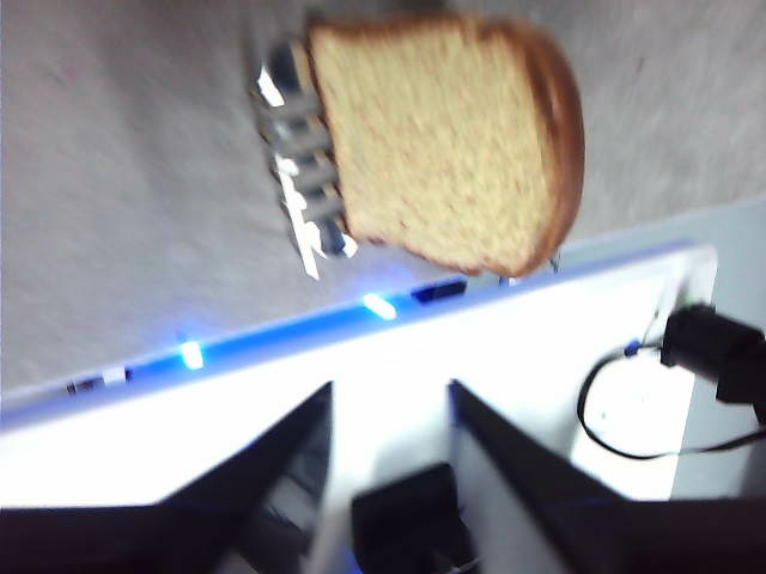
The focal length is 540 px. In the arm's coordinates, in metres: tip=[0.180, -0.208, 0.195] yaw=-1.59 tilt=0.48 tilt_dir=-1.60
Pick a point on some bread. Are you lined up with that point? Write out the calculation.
Bread: at (453, 116)
Spot straight below the gripper: (222, 229)
Error right in the image ≈ 0.079 m
Error up in the image ≈ 0.059 m
Image right, in the arm's axes = (cos(yaw), sin(yaw)) = (cos(-1.59), sin(-1.59)) = (-0.019, -1.000)
Image up, in the arm's axes = (-sin(yaw), cos(yaw)) = (1.000, -0.019)
Move = error right · image right + error up · image up = 0.079 · (-0.019, -1.000) + 0.059 · (1.000, -0.019) = (0.057, -0.080) m
Goal = tip + move = (0.180, -0.208) + (0.057, -0.080) = (0.237, -0.288) m
Distance to move = √(0.057² + (-0.080)²) = 0.098 m
Lined up (within 0.02 m)? 0.098 ≥ 0.02, so no
